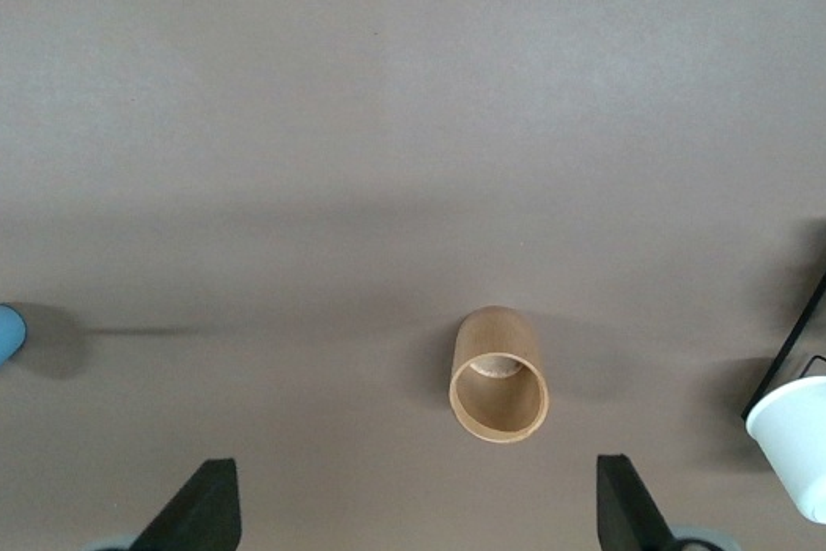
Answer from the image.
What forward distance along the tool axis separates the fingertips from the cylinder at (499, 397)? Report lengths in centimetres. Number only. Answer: 39.9
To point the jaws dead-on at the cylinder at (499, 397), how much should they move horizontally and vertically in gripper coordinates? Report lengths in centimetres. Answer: 5.2 right; 13.4 down
